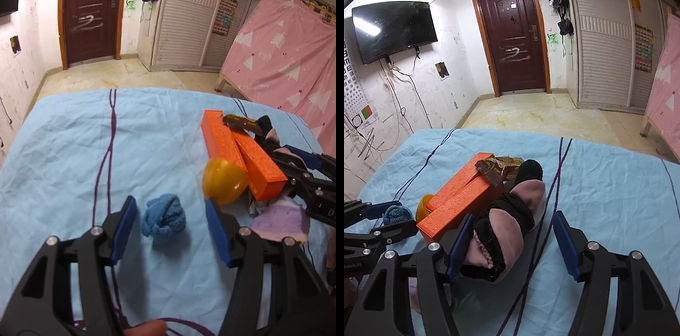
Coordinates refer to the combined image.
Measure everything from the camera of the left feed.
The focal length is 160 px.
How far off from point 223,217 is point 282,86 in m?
1.53

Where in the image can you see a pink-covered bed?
[310,59]

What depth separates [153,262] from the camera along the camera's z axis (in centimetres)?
10.4

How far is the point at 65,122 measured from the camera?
0.16 meters

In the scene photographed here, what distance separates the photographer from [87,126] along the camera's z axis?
0.16m

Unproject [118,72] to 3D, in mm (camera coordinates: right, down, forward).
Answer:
(-632, -1201, 1683)

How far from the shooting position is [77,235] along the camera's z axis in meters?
0.10

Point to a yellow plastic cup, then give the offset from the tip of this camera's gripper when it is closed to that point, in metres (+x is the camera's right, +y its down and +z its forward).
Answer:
(223,180), offset (0.041, -0.021, -0.015)

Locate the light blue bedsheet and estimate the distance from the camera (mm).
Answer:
(64, 144), 143 mm

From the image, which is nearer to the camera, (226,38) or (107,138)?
(107,138)

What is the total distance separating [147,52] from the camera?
5.358 ft

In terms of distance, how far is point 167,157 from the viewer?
0.519ft

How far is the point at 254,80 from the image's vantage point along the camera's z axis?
4.008ft

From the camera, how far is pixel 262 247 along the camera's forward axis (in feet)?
0.20

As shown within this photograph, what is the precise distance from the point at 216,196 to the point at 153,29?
200.3 centimetres

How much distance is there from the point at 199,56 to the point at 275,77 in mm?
1218

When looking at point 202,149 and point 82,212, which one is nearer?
point 82,212

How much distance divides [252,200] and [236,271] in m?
0.07

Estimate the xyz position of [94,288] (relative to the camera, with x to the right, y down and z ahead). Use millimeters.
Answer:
(-28, 46, 42)

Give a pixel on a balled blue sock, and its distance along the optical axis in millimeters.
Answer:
[165,221], 99 millimeters

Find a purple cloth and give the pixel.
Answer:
[279,219]

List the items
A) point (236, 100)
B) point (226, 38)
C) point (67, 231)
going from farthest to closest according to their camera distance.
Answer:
1. point (226, 38)
2. point (236, 100)
3. point (67, 231)
